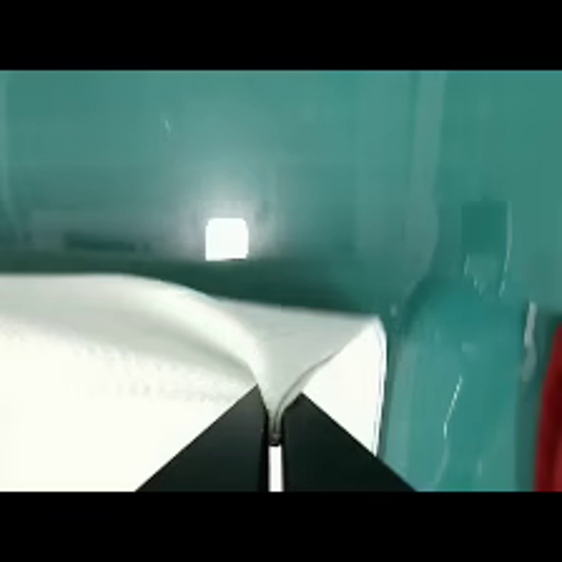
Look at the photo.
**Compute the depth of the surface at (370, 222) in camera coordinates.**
Approximately 0.279m.

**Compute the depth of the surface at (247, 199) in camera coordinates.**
Approximately 0.287m.

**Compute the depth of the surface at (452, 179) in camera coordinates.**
Approximately 0.269m.

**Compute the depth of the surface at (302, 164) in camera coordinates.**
Approximately 0.280m.

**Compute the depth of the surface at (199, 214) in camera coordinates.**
Approximately 0.292m.

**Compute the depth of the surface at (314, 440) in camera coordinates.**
Approximately 0.127m.

